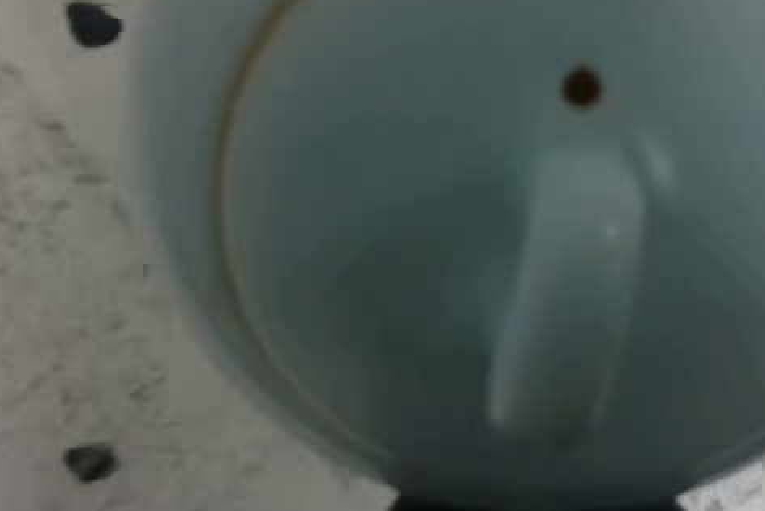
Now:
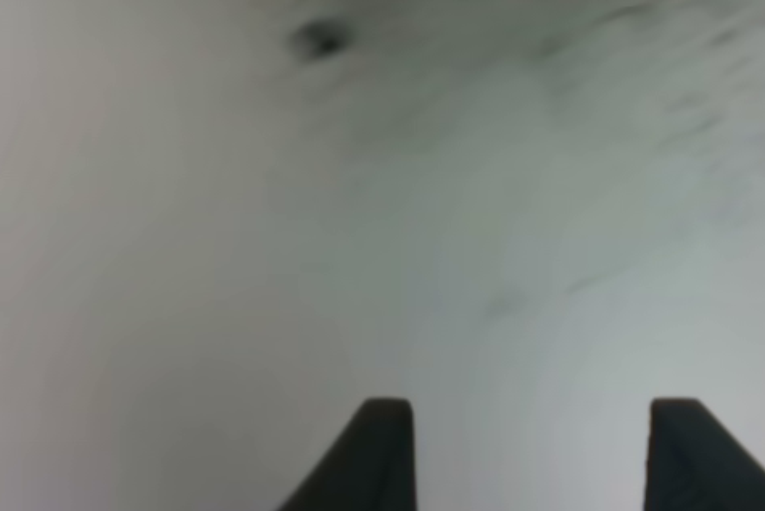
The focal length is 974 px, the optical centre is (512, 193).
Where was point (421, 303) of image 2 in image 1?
out of view
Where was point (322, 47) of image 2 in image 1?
[87, 481]
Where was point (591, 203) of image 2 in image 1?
out of view
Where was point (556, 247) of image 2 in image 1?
out of view
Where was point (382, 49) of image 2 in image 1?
[148, 474]
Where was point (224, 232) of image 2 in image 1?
out of view
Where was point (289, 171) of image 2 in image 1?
out of view
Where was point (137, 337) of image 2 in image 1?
out of view
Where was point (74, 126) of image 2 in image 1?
out of view
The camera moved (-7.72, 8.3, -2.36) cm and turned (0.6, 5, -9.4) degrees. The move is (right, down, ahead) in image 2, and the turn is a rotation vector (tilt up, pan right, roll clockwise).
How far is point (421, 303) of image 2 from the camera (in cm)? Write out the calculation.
In image 1: out of view, so can't triangulate
Depth ≈ 24.4 cm
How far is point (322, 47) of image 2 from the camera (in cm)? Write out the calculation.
In image 1: (87, 481)
Lens distortion: small
With the camera's turn undone = (87, 481) rotated by (-0.6, -5, 9.4) degrees = (-65, 421)
Disparity in x = -65 − 322 = -387 px
Pixels from centre = -65 − 512 = -577 px
Depth = (focal length × move right − pixels from centre × move ahead) ÷ disparity = (974 × (-7.72) − (-577) × (-2.36)) ÷ (-387) = (-7519.28 − 1361.72) ÷ (-387) = -8881 ÷ (-387) = 22.9 cm
